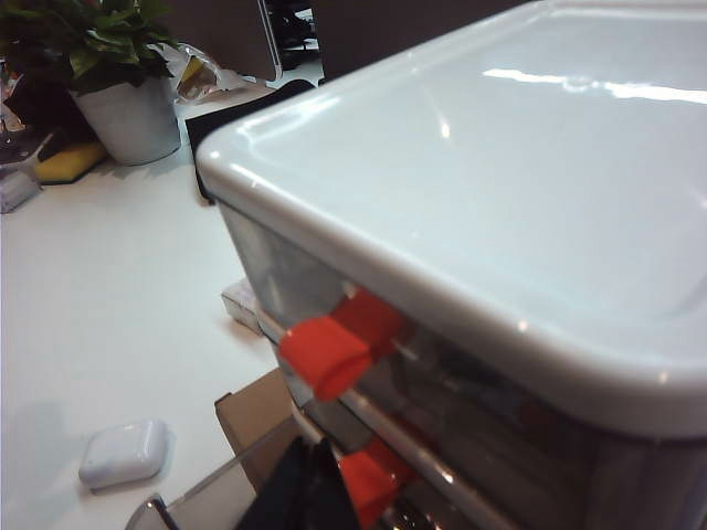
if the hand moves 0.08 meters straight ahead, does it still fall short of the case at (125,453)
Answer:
Yep.
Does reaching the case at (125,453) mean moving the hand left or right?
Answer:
Left for the case at (125,453).
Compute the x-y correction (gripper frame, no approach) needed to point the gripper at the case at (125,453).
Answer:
You'd move 0.154 meters to the left and 0.207 meters down.
